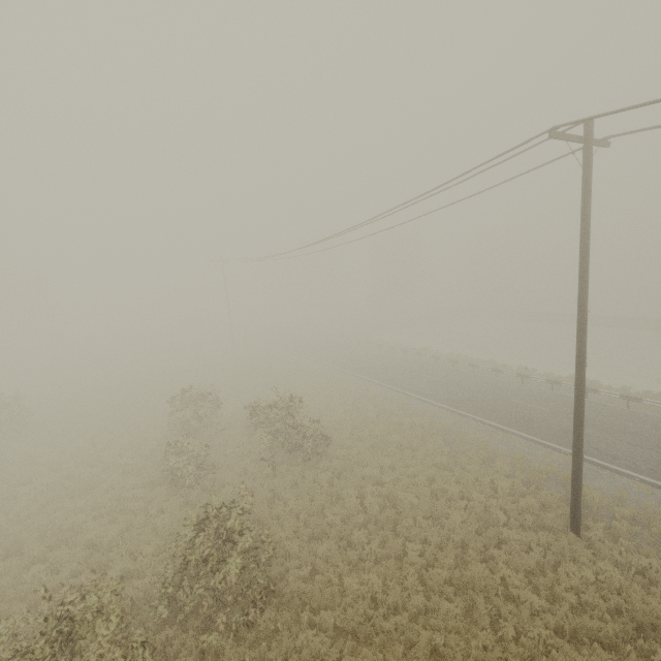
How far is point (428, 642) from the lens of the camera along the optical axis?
7.91m

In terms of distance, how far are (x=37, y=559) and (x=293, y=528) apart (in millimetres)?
8918

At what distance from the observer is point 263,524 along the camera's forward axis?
476 inches

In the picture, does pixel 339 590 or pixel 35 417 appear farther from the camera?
pixel 35 417

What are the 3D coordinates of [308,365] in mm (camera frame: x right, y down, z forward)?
(-2286, 3563, 34031)

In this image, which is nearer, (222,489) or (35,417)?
(222,489)

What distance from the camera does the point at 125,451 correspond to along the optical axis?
1816 centimetres

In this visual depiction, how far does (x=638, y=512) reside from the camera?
11430 mm

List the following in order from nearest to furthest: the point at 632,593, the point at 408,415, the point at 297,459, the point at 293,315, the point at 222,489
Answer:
the point at 632,593
the point at 222,489
the point at 297,459
the point at 408,415
the point at 293,315

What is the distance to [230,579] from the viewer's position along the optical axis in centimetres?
858

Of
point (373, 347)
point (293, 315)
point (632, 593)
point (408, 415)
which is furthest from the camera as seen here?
point (293, 315)

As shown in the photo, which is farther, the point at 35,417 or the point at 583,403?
the point at 35,417

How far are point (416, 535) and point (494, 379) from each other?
17.5m

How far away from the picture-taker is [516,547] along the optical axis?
33.4 feet

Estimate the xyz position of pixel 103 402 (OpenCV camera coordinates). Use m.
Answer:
(-18.08, 5.72, 26.36)

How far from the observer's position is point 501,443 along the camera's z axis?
16.5 metres

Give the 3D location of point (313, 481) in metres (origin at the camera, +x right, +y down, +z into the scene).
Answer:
(-0.76, 6.75, 14.74)

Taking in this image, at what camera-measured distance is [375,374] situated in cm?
2855
